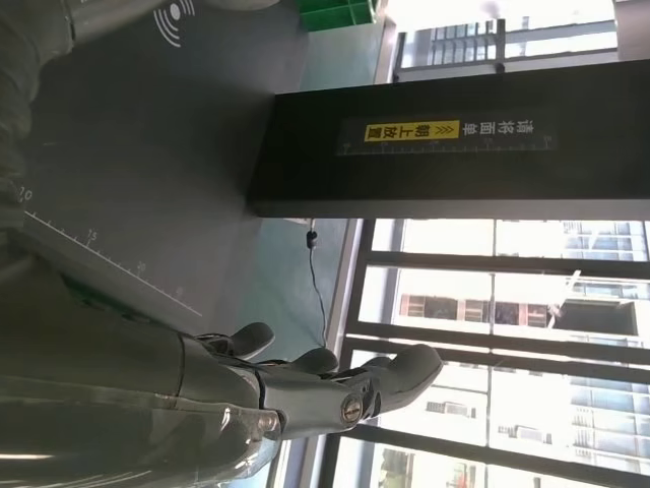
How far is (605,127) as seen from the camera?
0.38m

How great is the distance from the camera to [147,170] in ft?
1.09

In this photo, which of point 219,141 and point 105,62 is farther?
point 219,141

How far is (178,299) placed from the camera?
37.8cm

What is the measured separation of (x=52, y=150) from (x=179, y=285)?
15.5 cm

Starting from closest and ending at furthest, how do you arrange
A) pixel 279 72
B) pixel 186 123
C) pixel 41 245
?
pixel 41 245, pixel 186 123, pixel 279 72

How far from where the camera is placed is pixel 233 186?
1.468 feet

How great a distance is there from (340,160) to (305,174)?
0.131 feet

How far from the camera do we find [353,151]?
0.45m

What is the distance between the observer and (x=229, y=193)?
44.0 cm

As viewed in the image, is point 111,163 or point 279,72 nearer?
point 111,163

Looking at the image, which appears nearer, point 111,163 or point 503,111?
point 111,163

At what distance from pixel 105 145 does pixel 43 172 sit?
0.05 metres

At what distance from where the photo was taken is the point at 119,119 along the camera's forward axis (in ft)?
0.99

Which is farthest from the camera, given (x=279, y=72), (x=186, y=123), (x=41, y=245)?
(x=279, y=72)

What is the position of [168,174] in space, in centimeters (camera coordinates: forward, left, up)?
(35.4, 12.7, 5.6)

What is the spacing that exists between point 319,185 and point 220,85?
0.439ft

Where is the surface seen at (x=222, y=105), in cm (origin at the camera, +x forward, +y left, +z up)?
(41.8, 9.8, 13.3)

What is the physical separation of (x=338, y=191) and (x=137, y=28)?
22.0 cm

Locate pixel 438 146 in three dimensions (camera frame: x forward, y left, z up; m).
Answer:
(0.425, -0.110, 0.094)

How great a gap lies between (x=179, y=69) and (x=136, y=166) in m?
0.10

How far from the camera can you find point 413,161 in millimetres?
427

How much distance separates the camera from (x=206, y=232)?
0.41 metres
